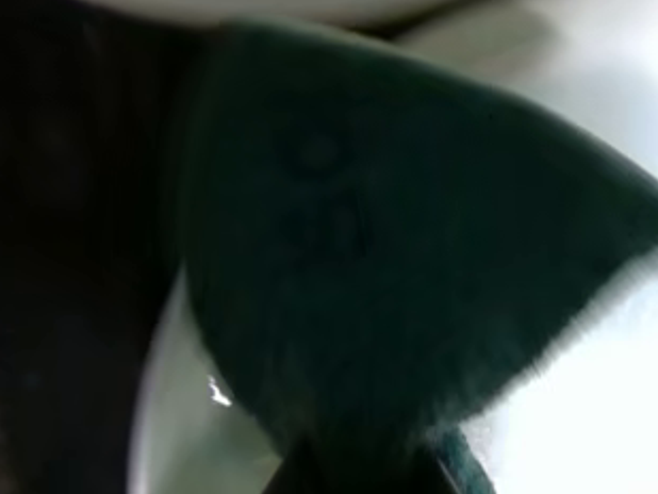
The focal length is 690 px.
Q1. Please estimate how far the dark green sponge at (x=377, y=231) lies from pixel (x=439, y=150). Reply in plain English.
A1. I'd say 1.2 cm.

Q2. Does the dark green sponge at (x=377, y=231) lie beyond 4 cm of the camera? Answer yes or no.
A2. Yes

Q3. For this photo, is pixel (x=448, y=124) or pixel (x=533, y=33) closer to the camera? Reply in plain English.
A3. Pixel (x=448, y=124) is nearer the lens.

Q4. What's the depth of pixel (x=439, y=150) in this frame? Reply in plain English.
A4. Looks like 8.0 cm.

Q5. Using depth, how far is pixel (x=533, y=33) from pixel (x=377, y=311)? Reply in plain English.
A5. My estimate is 6.9 cm.

